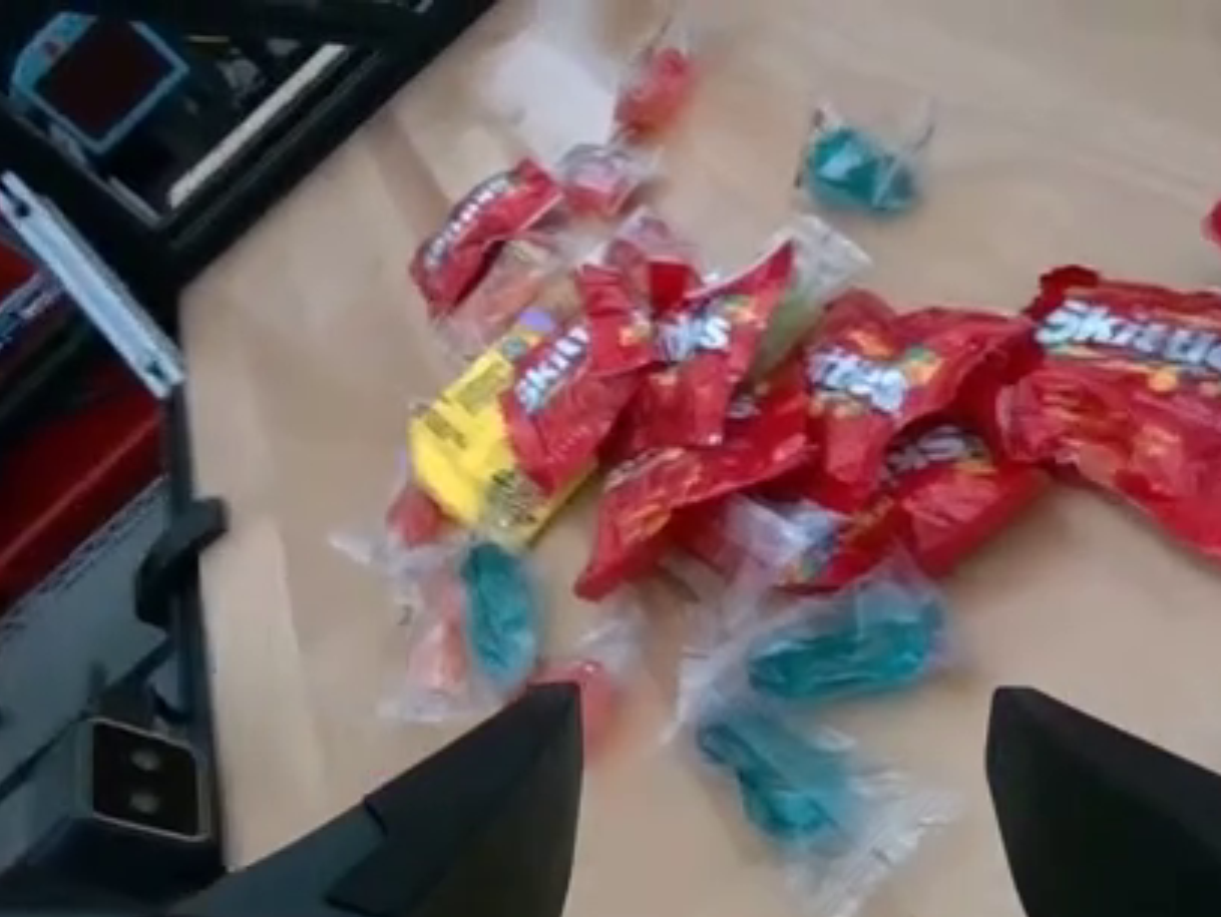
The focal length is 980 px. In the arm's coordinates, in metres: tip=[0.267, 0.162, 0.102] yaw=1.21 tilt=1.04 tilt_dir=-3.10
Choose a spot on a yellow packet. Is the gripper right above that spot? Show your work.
Yellow packet: at (470, 476)
Where the gripper would land: (1071, 903)
Offset right in the image ≈ -0.170 m
Offset up in the image ≈ 0.159 m
Image right, in the arm's axes = (cos(yaw), sin(yaw)) = (cos(1.21), sin(1.21)) = (0.353, 0.936)
Image up, in the arm's axes = (-sin(yaw), cos(yaw)) = (-0.936, 0.353)
Move = offset right · image right + offset up · image up = -0.170 · (0.353, 0.936) + 0.159 · (-0.936, 0.353) = (-0.209, -0.103) m
New position = tip + move = (0.267, 0.162) + (-0.209, -0.103) = (0.058, 0.059) m
Length of the move = √((-0.209)² + (-0.103)²) = 0.233 m
Lined up (within 0.02 m)? 0.233 ≥ 0.02, so no
